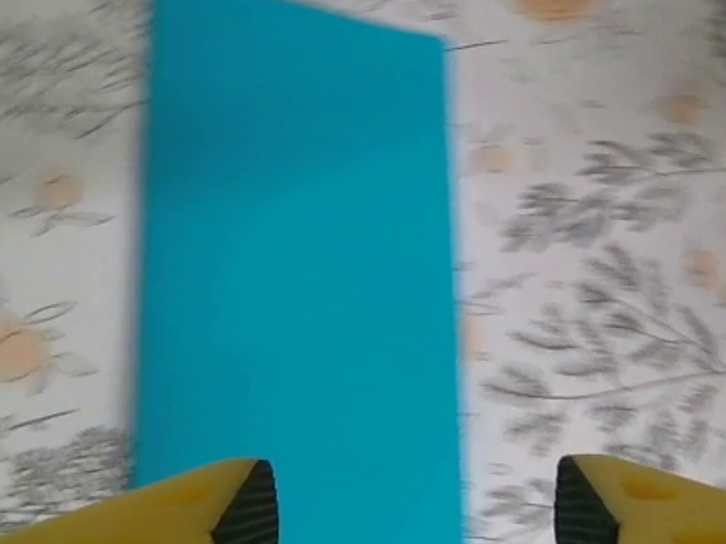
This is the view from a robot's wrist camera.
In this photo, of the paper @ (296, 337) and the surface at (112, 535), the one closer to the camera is the surface at (112, 535).
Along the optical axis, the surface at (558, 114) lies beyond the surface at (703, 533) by 7.0 inches.
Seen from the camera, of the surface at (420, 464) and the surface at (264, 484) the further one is the surface at (420, 464).
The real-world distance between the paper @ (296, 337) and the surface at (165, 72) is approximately 3.3 inches.
